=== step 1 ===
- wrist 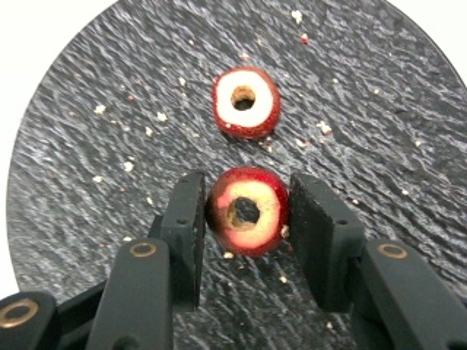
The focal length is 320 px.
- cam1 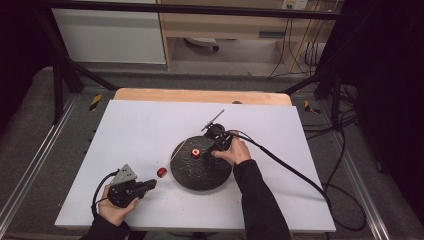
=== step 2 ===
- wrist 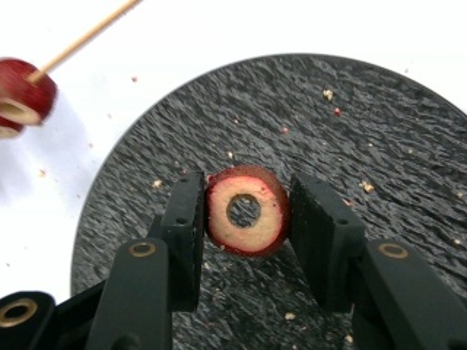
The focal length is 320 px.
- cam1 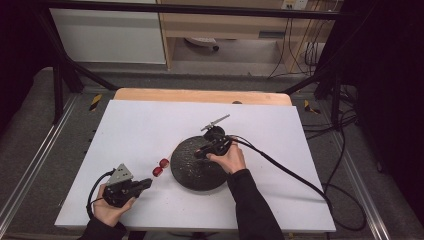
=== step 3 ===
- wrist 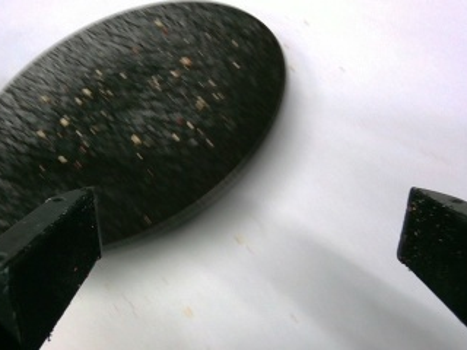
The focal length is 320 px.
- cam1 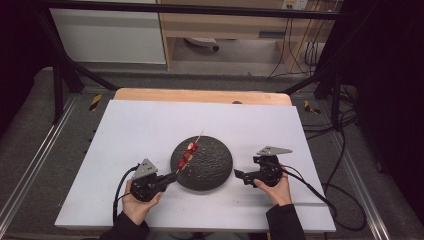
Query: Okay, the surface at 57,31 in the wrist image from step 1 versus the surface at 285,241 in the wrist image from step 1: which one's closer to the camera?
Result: The surface at 285,241 in the wrist image from step 1, it seems.
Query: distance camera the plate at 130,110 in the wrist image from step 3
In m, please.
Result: It's roughly 0.207m from the lens.
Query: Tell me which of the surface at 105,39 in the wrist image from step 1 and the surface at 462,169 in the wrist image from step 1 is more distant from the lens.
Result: The surface at 105,39 in the wrist image from step 1 is deeper.
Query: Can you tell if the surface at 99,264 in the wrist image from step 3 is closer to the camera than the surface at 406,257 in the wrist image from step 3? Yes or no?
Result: no
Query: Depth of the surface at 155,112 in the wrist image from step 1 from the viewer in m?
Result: Looks like 0.155m.
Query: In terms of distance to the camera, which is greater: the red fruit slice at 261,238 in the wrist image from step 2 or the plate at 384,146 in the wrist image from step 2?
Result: The plate, by depth.
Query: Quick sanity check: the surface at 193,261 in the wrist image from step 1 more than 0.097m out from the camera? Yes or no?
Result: no
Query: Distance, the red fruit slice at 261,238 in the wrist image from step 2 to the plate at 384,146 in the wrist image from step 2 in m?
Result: It comes to 0.102m.
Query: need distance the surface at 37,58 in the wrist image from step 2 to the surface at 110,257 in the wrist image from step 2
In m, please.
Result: Somewhere around 0.192m.
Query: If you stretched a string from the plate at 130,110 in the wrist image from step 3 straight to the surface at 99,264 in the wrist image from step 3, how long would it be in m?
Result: My estimate is 0.101m.
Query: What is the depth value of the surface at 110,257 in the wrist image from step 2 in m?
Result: I'd estimate 0.165m.
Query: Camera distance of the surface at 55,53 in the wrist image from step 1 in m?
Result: Depth: 0.182m.
